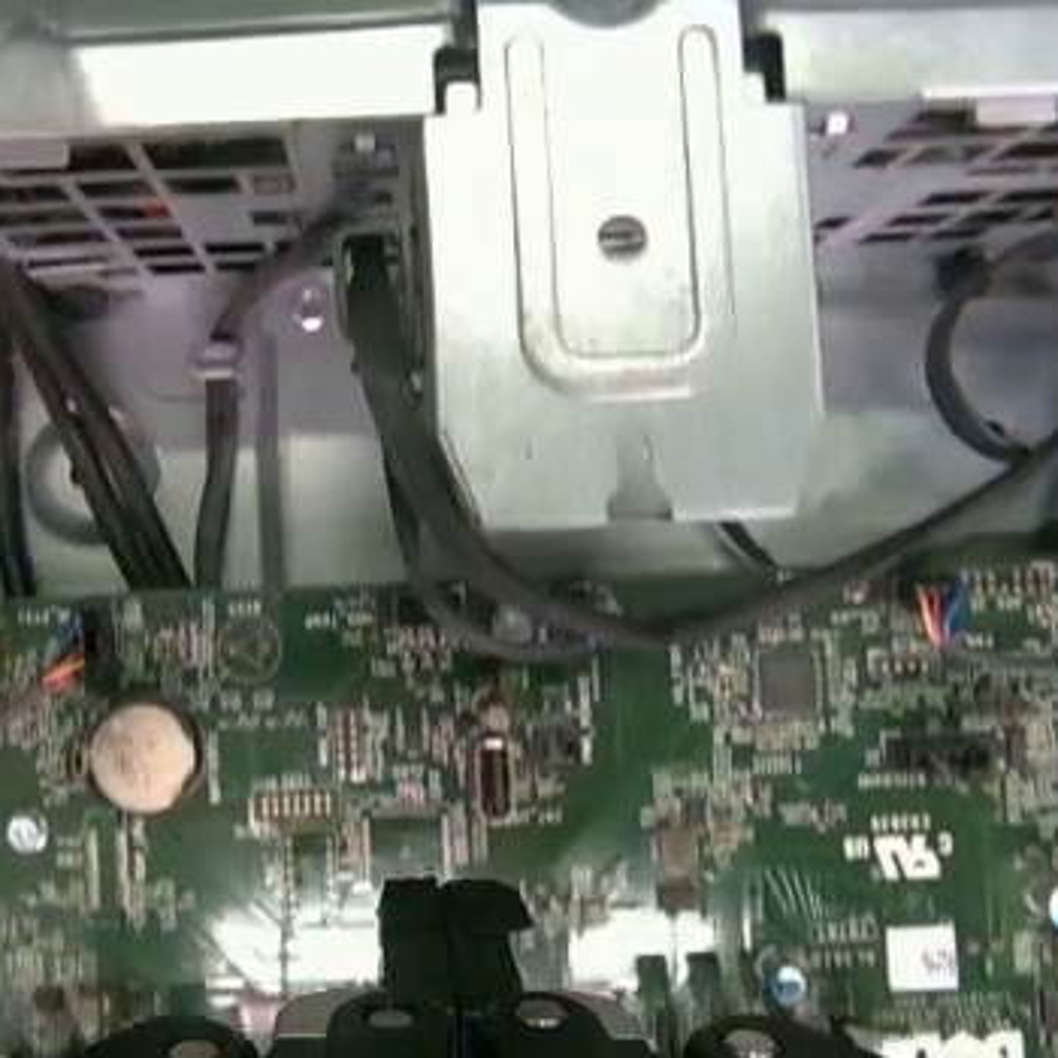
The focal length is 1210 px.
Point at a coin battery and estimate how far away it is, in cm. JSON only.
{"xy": [146, 754], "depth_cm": 22.3}
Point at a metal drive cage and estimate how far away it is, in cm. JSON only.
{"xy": [618, 191], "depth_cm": 15.1}
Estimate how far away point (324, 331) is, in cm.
24.5
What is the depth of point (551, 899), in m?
0.226
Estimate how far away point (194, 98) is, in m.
0.155
